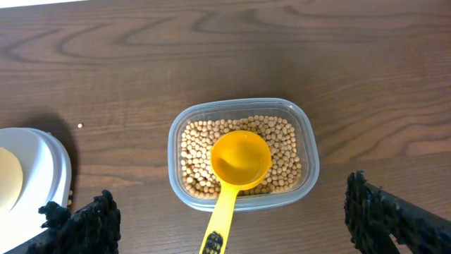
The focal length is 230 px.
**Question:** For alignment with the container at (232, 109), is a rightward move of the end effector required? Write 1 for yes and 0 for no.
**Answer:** 1

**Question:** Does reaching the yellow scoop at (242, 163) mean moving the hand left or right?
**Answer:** right

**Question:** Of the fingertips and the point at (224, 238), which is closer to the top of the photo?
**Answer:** the fingertips

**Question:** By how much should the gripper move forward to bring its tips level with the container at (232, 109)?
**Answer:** 7.2 in

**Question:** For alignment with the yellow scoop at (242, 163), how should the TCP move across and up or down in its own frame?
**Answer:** 0.8 in right, 2.8 in down

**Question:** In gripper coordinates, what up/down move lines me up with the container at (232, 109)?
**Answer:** 1.0 in down

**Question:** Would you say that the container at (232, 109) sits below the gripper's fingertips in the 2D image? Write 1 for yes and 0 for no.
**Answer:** 0

